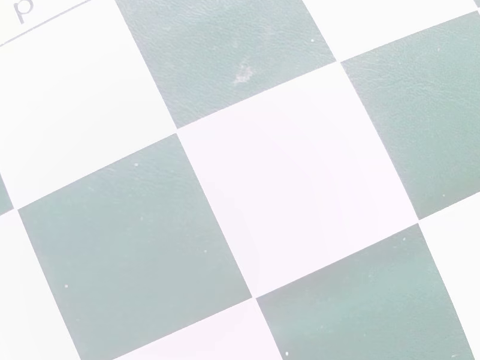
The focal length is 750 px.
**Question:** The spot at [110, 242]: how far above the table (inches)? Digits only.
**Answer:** 0.0

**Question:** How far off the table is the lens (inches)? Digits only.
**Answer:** 5.8

